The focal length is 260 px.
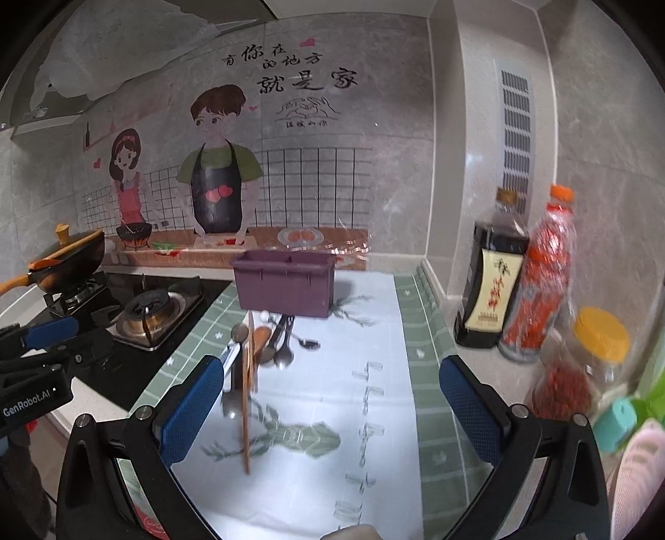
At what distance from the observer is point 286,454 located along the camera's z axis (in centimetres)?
23.7

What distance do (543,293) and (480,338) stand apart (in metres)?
0.13

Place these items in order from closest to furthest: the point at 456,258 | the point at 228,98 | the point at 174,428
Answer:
the point at 174,428
the point at 456,258
the point at 228,98

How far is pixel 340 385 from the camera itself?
33.4 centimetres

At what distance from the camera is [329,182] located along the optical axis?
562 millimetres

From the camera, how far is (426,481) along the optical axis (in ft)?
0.64

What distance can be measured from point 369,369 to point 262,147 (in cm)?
53.3

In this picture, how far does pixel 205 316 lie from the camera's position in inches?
18.04

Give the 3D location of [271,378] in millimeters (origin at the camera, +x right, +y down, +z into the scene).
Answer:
(-86, 139, 342)

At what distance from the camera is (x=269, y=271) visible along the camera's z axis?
1.466ft

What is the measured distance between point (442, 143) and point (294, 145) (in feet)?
1.08

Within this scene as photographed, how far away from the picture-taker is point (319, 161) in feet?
1.78

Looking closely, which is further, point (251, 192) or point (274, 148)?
point (251, 192)

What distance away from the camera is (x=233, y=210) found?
619mm

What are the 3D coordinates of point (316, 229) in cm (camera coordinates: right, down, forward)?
(-3.6, -12.9, 61.7)

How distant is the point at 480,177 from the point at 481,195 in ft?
0.10

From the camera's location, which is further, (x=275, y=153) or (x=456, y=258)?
(x=275, y=153)

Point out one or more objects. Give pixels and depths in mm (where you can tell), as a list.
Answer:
- soy sauce bottle (491, 287): 332 mm
- chopsticks (245, 410): 289 mm
- red-filled bottle (536, 287): 286 mm
- yellow-lidded jar (582, 366)
